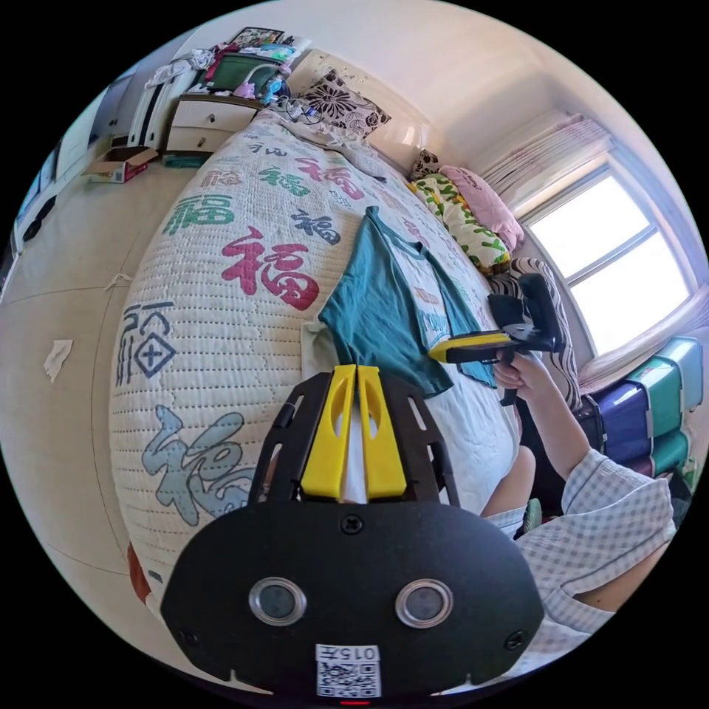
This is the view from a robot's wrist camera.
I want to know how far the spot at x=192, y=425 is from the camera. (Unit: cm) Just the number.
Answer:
11
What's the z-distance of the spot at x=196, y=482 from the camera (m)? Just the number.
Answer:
0.09
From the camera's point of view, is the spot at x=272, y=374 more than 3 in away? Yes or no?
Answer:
yes
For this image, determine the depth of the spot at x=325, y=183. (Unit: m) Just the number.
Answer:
0.36
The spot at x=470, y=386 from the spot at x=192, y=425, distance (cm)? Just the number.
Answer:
43
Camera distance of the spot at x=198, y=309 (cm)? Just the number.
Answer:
14
